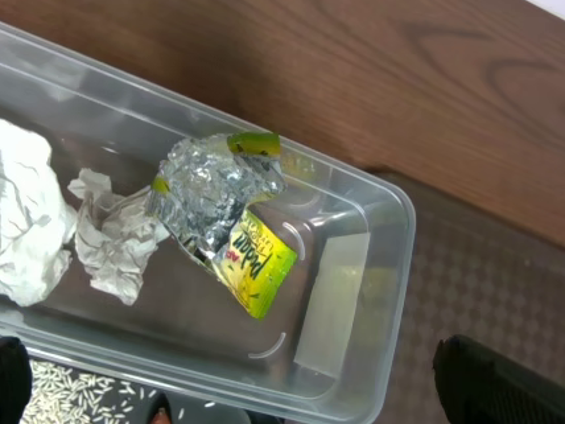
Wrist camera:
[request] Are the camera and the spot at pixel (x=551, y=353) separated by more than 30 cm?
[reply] Yes.
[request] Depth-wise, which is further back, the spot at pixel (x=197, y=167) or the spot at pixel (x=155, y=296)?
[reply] The spot at pixel (x=155, y=296).
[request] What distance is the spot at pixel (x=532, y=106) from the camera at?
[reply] 45.9 cm.
